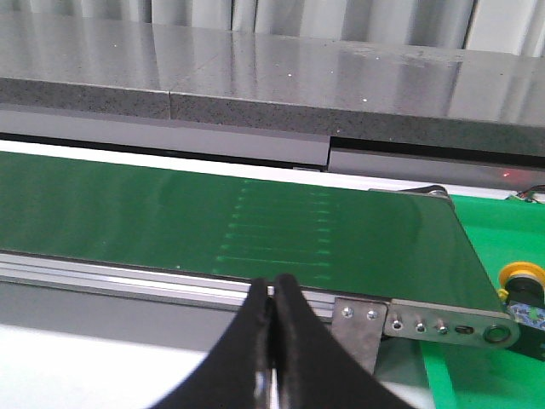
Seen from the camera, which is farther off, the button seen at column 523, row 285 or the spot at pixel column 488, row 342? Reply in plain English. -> My answer is the button seen at column 523, row 285.
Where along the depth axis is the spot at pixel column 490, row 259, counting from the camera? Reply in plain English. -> About 43.5 cm.
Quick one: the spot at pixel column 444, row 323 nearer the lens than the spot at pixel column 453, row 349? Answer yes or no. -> Yes.
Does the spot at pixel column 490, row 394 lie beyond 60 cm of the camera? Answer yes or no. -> No.
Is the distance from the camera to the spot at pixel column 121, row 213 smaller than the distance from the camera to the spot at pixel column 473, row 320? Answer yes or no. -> No.
